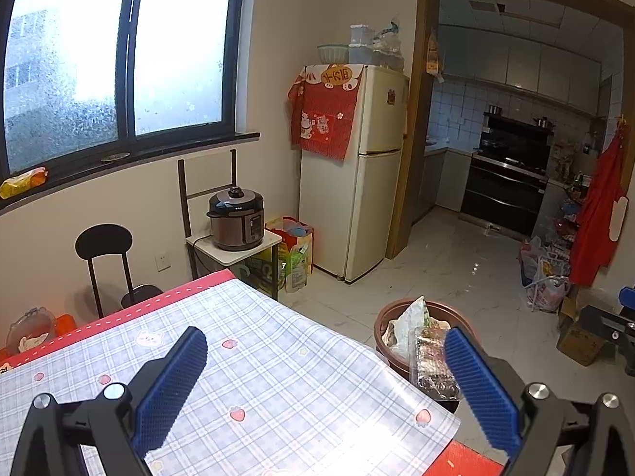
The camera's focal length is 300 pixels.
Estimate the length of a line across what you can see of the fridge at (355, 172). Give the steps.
Physical span ≈ 64.6 cm
Endpoints: (301, 165), (397, 179)
Span in the image = √((397 - 301)² + (179 - 165)²) = 97 px
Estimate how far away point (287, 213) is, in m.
2.15
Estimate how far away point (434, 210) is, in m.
3.39
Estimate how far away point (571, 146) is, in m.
2.44
